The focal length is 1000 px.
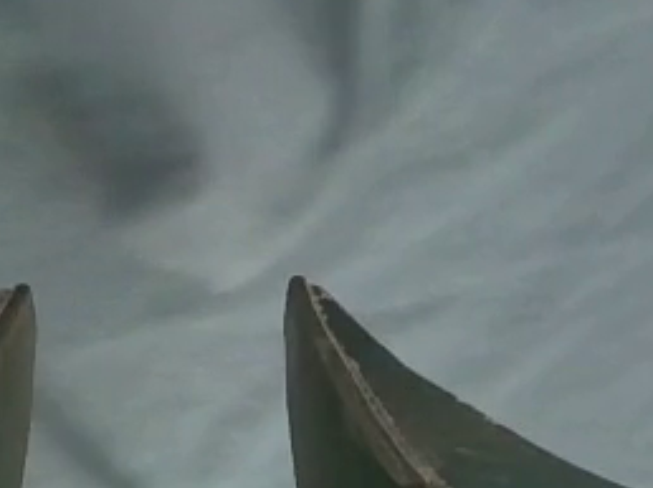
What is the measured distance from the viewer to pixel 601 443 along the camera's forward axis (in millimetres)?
324

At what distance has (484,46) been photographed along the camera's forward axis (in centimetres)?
23.5

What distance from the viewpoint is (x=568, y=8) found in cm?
24.2

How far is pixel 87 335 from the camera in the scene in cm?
21.5

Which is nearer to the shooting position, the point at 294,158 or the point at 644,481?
the point at 294,158

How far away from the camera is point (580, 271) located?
0.935ft

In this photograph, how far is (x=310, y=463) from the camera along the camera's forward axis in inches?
4.95

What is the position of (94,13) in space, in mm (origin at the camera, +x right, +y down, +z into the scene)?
(-44, -44, 185)

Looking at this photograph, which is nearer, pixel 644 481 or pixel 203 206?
pixel 203 206

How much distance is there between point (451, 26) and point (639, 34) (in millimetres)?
57

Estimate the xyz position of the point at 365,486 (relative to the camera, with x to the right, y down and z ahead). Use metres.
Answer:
(0.003, 0.022, 0.092)

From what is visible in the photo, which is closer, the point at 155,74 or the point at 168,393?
the point at 155,74

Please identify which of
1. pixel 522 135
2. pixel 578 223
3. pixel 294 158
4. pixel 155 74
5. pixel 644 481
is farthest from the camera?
pixel 644 481

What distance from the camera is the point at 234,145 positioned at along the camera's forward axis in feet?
0.697

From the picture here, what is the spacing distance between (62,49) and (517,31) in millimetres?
109

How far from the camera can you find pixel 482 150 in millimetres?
248

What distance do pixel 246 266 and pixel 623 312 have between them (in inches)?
4.96

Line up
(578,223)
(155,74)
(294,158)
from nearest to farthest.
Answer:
(155,74)
(294,158)
(578,223)

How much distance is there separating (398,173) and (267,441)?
75mm

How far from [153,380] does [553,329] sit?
0.119m

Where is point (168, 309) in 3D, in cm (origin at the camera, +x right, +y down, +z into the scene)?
(-3.6, 1.5, 22.2)

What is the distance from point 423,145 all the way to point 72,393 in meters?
0.099

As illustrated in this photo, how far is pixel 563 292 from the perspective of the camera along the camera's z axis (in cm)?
28.4
